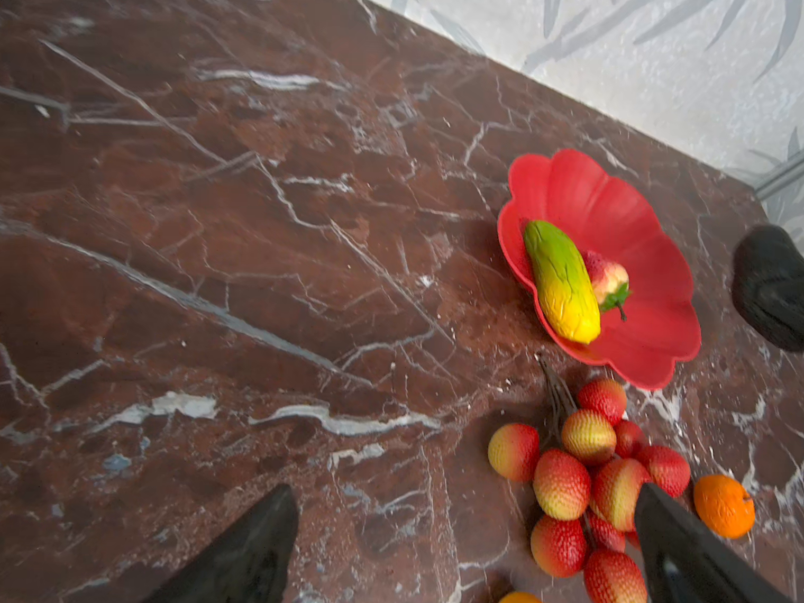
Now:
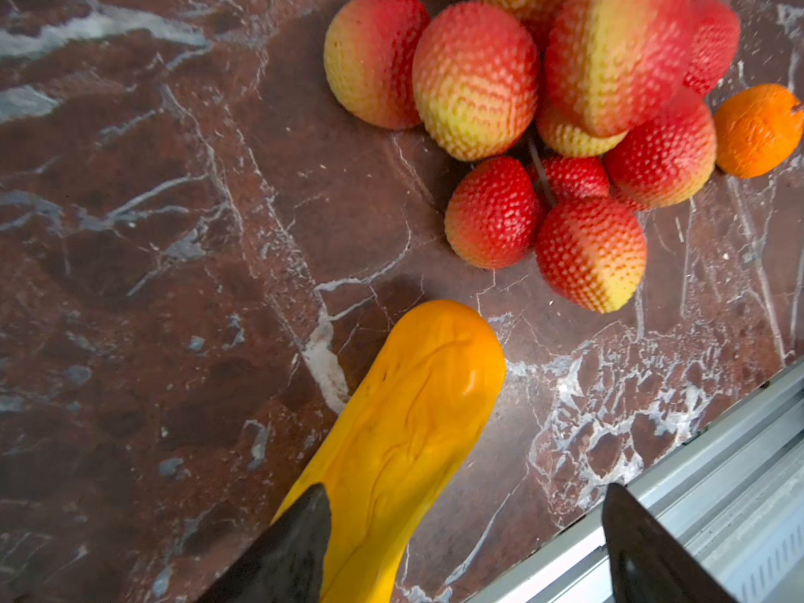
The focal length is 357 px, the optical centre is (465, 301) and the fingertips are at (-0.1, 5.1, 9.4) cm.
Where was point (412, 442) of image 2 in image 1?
out of view
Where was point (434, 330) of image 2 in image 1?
out of view
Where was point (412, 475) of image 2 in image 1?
out of view
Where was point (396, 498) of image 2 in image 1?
out of view
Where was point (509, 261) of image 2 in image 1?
[565, 574]
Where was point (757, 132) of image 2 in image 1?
[722, 509]
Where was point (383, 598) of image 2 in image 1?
out of view
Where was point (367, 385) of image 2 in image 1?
out of view
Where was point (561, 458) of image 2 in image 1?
out of view
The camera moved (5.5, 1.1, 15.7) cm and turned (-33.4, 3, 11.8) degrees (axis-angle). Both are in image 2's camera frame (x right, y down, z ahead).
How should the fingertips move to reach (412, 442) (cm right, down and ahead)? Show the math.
Same point in image 1: out of view, so can't triangulate
Depth ≈ 10.7 cm
Right of the camera ≈ -1.6 cm
Down from the camera ≈ 4.0 cm
Offset = (right, down, depth) − fingertips = (-1.6, 4.0, 10.7) − (-0.1, 5.1, 9.4) = (-1.5, -1.1, 1.3) cm
Between the fingers? no
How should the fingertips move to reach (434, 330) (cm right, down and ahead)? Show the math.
Same point in image 1: out of view, so can't triangulate
Depth ≈ 12.0 cm
Right of the camera = (x − centre x) × depth ÷ focal length = (434 − 465) × 12.0 ÷ 357 = -1.0 cm
Down from the camera = (y − centre y) × depth ÷ focal length = (330 − 301) × 12.0 ÷ 357 = 1.0 cm
Offset = (right, down, depth) − fingertips = (-1.0, 1.0, 12.0) − (-0.1, 5.1, 9.4) = (-0.9, -4.1, 2.6) cm
Between the fingers? no
